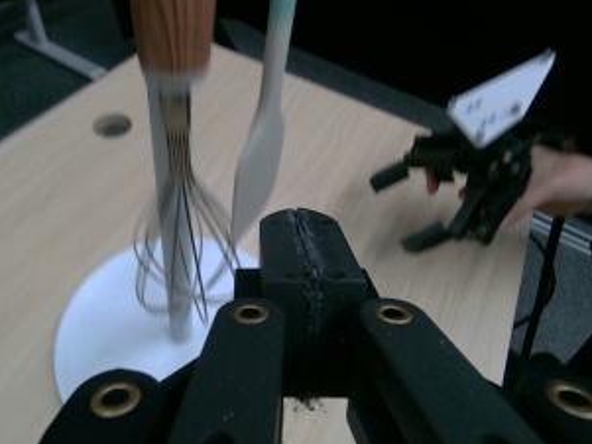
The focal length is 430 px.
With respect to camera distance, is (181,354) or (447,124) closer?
(181,354)

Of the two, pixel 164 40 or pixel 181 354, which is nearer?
pixel 164 40

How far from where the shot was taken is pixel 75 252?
41.1cm

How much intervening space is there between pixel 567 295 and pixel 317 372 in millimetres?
1439

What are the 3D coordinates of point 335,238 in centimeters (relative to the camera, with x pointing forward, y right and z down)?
(10.1, 0.9, 0.4)

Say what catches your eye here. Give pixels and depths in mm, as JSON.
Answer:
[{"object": "whisk", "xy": [176, 228], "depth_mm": 241}]

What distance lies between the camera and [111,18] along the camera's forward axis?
6.416ft

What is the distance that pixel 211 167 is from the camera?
0.52m

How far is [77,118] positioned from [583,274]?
1.43m

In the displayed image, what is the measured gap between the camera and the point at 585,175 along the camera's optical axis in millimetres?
401

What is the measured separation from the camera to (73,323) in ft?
1.17

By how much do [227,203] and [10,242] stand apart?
22.7cm

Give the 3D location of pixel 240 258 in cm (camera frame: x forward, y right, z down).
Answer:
(43.0, -5.7, 3.7)

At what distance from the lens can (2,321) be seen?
35.6 cm

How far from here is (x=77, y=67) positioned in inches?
64.55

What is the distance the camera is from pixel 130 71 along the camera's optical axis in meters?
0.61

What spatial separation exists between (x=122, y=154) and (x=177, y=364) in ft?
0.92
